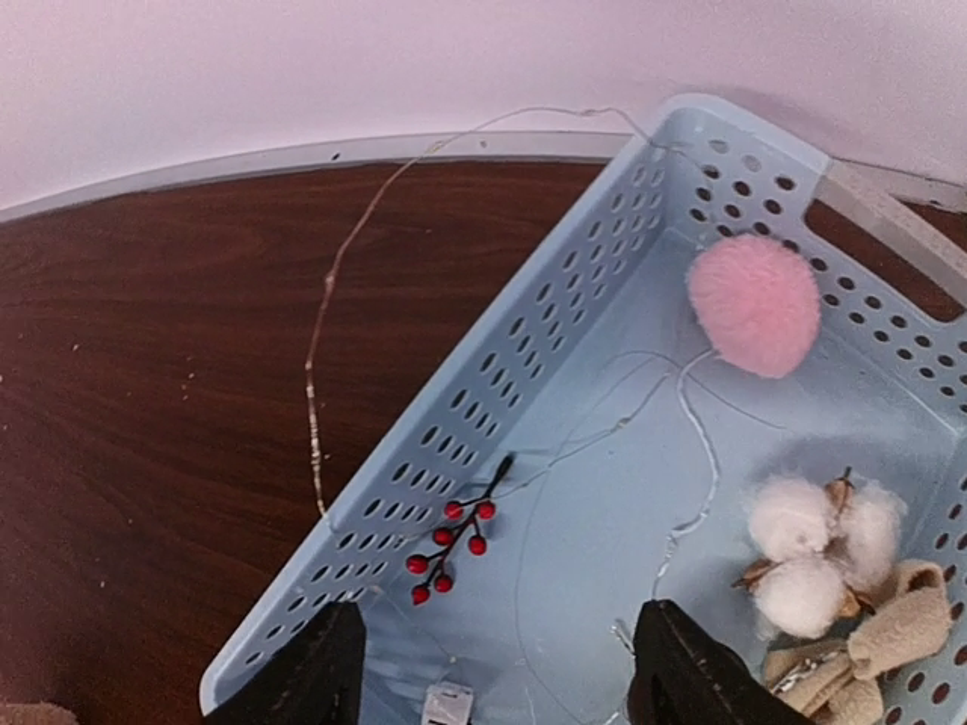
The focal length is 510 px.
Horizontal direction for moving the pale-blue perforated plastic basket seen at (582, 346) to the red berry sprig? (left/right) left
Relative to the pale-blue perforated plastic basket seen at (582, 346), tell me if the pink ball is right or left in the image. right
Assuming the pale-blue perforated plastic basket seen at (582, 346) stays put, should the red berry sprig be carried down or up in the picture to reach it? up
